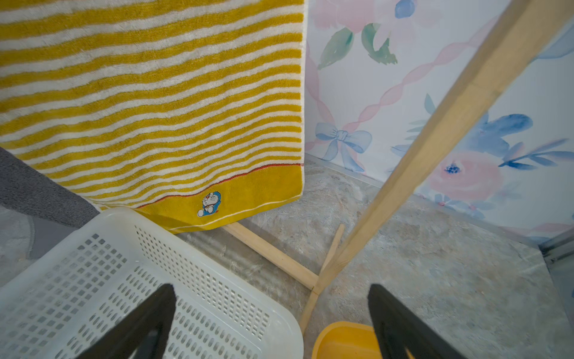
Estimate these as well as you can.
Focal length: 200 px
Which object is farther from the gripper's fingertips in 3D space, the yellow bin at [345, 340] or the white basket at [68, 298]?
a) the white basket b) the yellow bin
a
Where is the striped towel at [152, 95] relative to the yellow bin at [345, 340] in the image, left or right?
a) right b) left
b
In the image, does the yellow bin at [345, 340] appear up or down from the striped towel at [152, 95]?
a) down b) up
a
